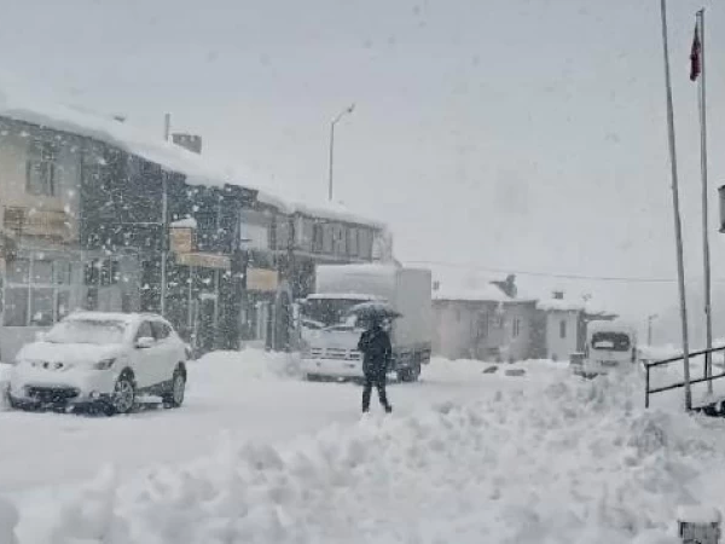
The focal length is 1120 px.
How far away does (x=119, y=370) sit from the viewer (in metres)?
18.2

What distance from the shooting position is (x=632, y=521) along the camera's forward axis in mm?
9211

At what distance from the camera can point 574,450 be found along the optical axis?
1341 cm

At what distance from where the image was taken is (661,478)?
1134cm

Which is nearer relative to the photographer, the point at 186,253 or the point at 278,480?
the point at 278,480

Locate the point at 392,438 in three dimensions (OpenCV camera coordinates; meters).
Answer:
(0.34, 1.94, 13.05)

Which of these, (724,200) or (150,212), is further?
(150,212)

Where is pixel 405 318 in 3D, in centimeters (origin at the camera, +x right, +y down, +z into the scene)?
(124, 135, 3244)

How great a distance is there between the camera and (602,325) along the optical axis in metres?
40.6

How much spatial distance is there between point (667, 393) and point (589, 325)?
48.6 feet

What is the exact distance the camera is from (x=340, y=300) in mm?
30525

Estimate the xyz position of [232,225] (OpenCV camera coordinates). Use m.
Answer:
(-5.30, -1.90, 45.53)

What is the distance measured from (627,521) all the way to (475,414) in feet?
22.3

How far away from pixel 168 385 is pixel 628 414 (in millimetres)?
8247

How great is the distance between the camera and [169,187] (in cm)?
4161

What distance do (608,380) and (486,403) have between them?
10.4m

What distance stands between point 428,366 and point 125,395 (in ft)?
90.1

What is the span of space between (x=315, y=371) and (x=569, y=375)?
14.6m

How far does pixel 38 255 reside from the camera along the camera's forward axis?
3368 cm

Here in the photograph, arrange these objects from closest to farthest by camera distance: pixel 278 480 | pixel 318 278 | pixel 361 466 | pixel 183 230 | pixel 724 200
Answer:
1. pixel 278 480
2. pixel 361 466
3. pixel 724 200
4. pixel 318 278
5. pixel 183 230

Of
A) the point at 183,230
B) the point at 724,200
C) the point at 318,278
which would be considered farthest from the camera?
the point at 183,230

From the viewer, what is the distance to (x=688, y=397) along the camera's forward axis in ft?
67.2

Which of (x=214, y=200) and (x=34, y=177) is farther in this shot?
(x=214, y=200)
